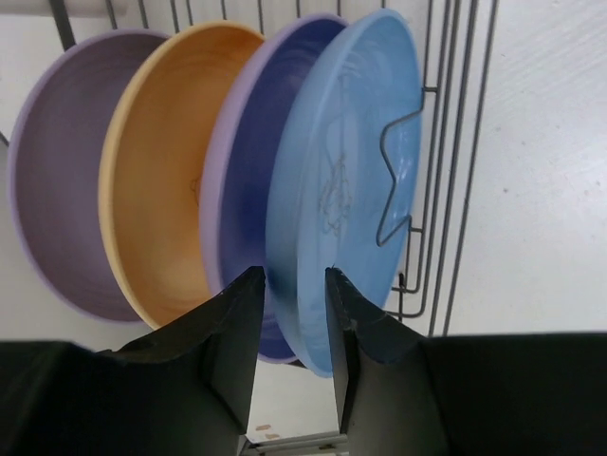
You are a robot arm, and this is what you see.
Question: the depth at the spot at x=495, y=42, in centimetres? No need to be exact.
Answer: 25 cm

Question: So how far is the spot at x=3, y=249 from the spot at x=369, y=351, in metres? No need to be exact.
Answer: 0.59 m

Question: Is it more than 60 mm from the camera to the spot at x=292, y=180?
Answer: Yes

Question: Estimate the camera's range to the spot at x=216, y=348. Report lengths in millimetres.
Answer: 80 mm

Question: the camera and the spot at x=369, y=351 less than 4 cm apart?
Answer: No

